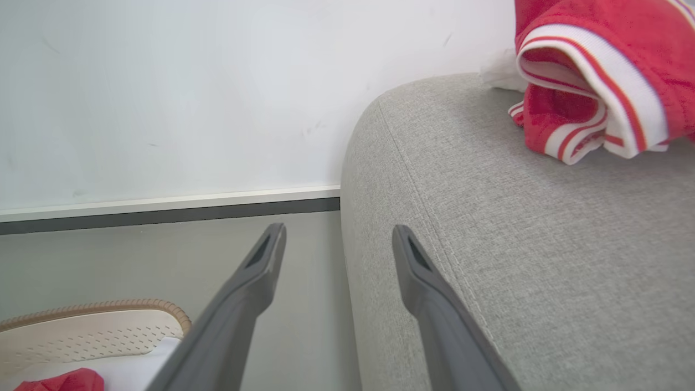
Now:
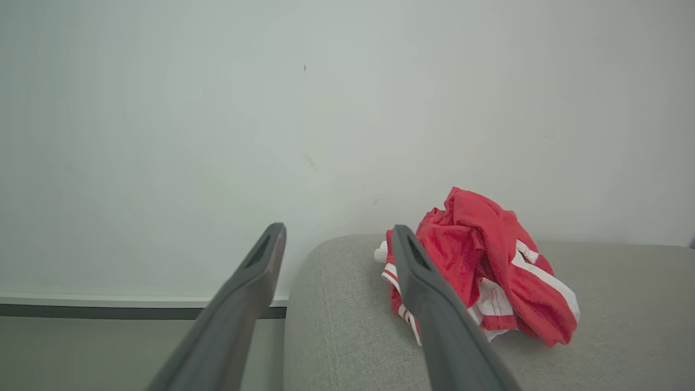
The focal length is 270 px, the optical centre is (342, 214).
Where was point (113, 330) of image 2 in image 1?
[158, 235]
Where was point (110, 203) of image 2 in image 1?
[105, 82]
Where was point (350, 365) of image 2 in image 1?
[469, 232]
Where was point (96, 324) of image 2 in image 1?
[141, 230]
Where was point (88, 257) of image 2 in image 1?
[107, 157]
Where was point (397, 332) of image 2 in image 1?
[545, 178]
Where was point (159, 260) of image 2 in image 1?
[183, 152]
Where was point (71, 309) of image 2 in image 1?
[112, 218]
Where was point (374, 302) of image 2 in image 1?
[488, 142]
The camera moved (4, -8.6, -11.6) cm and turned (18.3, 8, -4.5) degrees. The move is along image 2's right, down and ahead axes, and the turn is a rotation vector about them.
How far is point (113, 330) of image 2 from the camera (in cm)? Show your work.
Match in image 1: (158, 235)
Lens distortion: too large to triangulate
Depth by eye: about 60.0 cm
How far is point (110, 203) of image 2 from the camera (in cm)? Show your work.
Match in image 1: (105, 82)
Lens distortion: too large to triangulate
Depth by eye: about 51.6 cm
